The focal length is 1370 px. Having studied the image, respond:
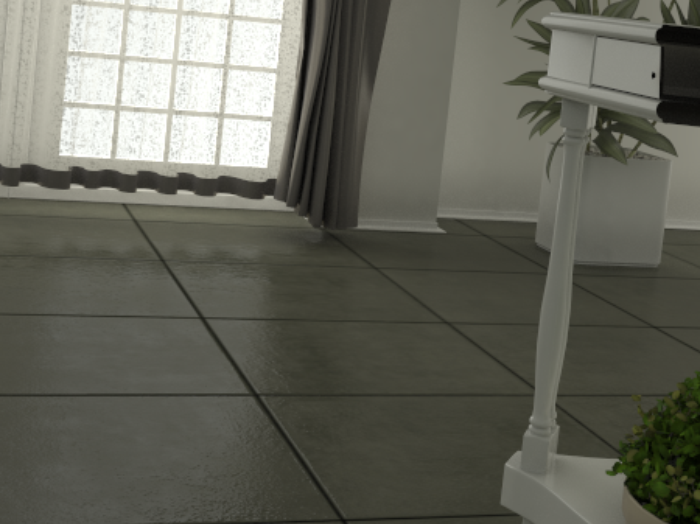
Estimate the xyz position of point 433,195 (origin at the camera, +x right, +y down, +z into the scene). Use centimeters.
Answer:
(29, -23, 472)

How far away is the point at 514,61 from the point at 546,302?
3.36 meters

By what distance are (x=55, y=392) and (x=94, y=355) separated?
267mm

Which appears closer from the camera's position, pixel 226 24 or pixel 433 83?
pixel 226 24

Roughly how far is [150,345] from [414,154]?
1863mm

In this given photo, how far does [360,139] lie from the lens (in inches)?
174

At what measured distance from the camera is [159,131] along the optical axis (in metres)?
4.38

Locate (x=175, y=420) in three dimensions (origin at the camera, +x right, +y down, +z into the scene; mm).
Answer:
(-312, 281, 2540)

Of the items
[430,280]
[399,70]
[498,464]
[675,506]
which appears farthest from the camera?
[399,70]

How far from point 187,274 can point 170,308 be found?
15.2 inches

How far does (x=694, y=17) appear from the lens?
4416mm

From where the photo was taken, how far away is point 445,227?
4835 millimetres

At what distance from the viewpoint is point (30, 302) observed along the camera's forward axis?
327 cm

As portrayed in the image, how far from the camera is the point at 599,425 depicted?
2742 millimetres

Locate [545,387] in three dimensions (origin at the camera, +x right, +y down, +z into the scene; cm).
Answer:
(25, 16, 179)

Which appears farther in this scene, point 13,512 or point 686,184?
point 686,184

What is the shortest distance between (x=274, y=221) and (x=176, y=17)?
0.76 m

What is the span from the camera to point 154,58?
433 centimetres

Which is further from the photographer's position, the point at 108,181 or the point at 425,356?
the point at 108,181

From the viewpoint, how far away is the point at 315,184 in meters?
4.23

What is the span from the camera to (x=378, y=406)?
8.96 feet

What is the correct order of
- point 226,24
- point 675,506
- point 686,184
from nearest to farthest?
point 675,506 < point 226,24 < point 686,184

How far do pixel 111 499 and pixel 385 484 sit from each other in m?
0.45
